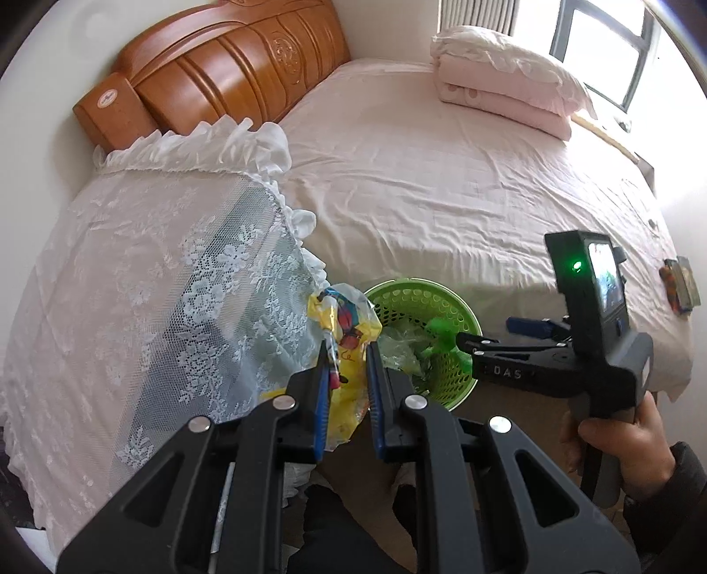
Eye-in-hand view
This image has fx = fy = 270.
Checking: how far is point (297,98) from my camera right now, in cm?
93.1 centimeters.
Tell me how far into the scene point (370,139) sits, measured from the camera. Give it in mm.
779 millimeters.
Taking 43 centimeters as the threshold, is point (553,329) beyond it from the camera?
Nope.
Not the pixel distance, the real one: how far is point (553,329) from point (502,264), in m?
0.386 meters.
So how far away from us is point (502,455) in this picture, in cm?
4.9 centimeters.
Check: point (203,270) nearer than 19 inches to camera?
Yep.
